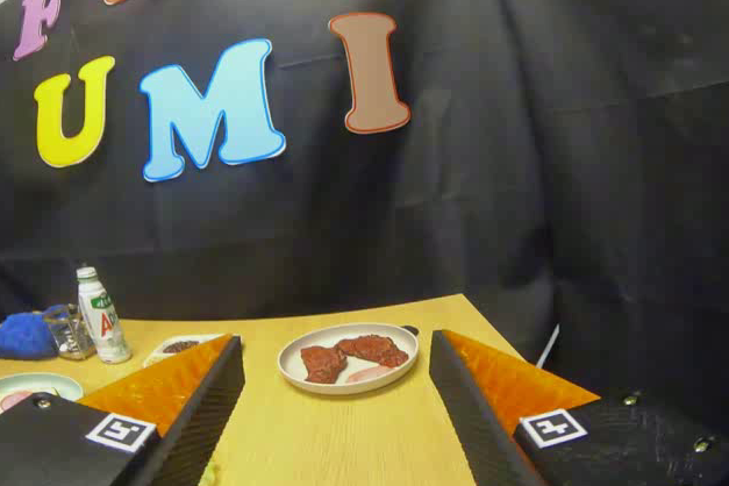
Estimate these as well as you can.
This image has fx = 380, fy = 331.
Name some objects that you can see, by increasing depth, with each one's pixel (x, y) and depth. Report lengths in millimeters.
red meat slice: [323, 365]; 486 mm
white plate: [290, 365]; 501 mm
red meat slice: [381, 350]; 512 mm
clear glass jar: [71, 340]; 527 mm
white bottle: [100, 317]; 528 mm
brown letter: [377, 106]; 794 mm
blue letter: [236, 94]; 799 mm
yellow letter: [57, 150]; 834 mm

